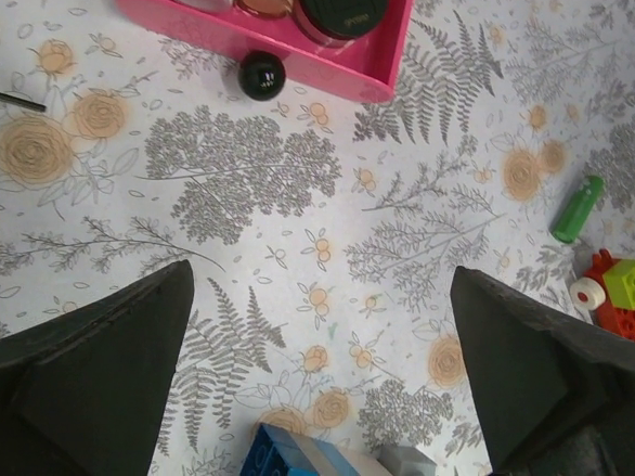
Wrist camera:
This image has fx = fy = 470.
* **sideways alignment to the drawer knob:** Left by 4 cm.
* **the open pink drawer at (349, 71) left-right relation to gripper:** Right.
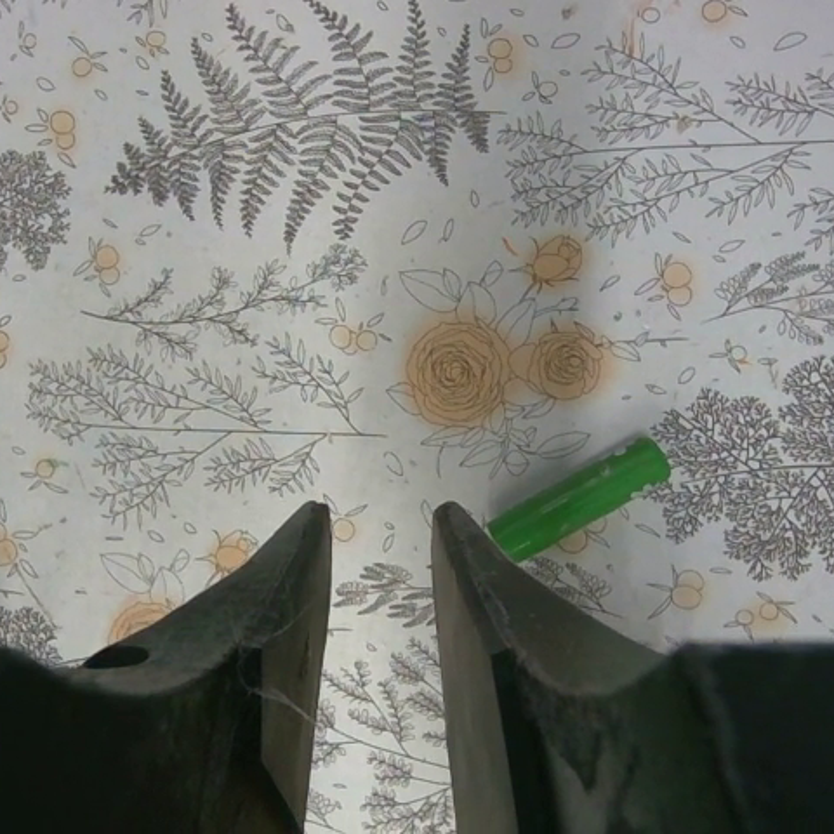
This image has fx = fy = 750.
* **sideways alignment to the green bar at (581, 497):** Right by 7 cm.
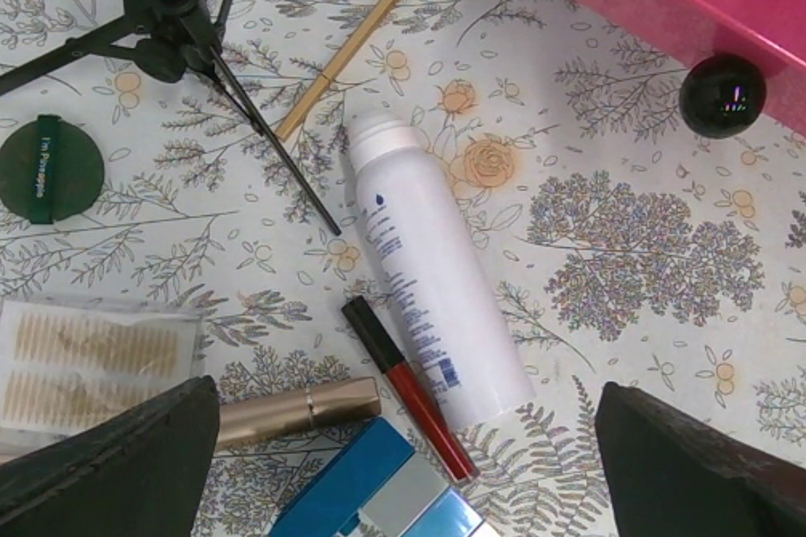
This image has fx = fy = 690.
* **sideways alignment to the round dark green compact:** Left by 17 cm.
